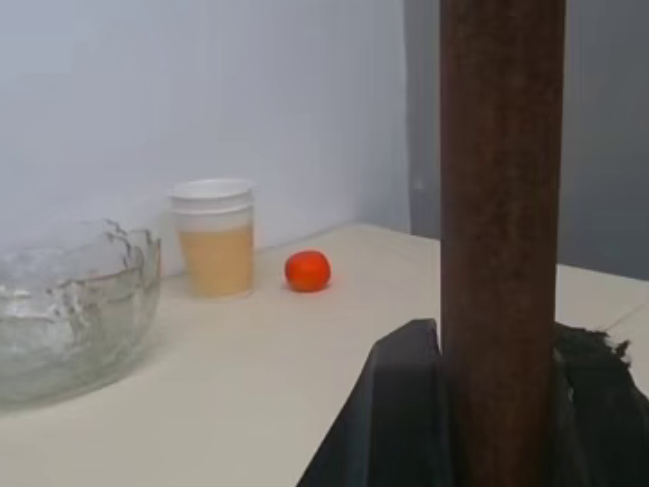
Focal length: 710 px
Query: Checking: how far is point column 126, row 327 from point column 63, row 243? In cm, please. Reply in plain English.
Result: Around 15.2 cm.
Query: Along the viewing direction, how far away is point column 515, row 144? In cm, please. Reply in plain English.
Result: 6.6 cm or so.
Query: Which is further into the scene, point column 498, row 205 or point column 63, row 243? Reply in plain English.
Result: I think point column 63, row 243.
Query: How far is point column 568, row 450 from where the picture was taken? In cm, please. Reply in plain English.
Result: About 6.5 cm.
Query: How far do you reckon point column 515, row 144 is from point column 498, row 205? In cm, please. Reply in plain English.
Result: roughly 0.6 cm
